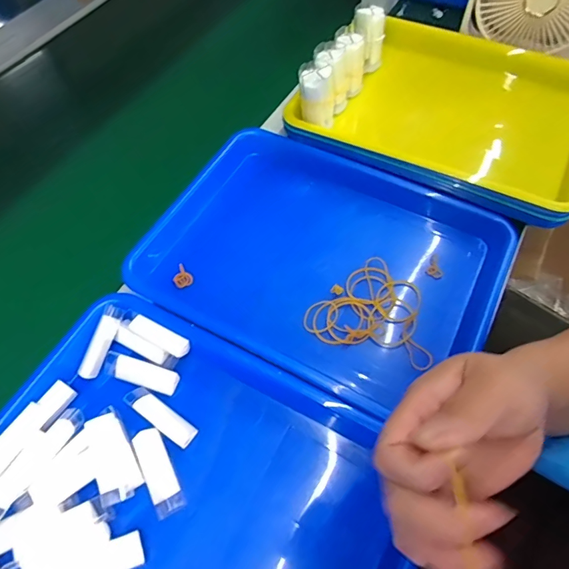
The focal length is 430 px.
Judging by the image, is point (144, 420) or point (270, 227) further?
point (270, 227)

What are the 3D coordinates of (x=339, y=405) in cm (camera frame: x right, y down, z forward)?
(4.5, 9.8, 34.9)

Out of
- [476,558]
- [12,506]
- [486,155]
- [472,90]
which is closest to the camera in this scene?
[476,558]

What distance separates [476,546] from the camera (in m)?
0.178

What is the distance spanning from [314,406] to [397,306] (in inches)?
4.94

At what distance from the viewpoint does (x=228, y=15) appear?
975 mm

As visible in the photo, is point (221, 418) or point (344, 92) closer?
point (221, 418)

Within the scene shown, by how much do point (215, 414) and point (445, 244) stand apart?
0.292m

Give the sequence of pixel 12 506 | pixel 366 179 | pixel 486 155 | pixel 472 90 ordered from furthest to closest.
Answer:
pixel 486 155, pixel 472 90, pixel 366 179, pixel 12 506

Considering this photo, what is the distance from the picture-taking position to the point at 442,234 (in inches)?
18.38

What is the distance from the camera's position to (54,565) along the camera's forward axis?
299 millimetres

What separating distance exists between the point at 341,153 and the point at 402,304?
18.8cm

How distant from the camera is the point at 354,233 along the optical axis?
493 mm

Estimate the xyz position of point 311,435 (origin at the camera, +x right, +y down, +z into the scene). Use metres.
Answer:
(0.023, 0.127, 0.361)

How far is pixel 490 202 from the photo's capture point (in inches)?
17.53

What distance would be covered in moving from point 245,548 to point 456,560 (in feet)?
0.653

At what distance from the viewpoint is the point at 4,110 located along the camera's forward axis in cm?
114.8

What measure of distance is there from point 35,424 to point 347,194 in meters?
0.377

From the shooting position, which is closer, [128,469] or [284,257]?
[128,469]

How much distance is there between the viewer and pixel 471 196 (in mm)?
449

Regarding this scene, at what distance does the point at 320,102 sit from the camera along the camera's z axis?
18.64 inches

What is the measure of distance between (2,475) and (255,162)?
1.258ft

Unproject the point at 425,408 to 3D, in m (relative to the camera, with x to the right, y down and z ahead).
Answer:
(0.068, 0.060, 0.208)
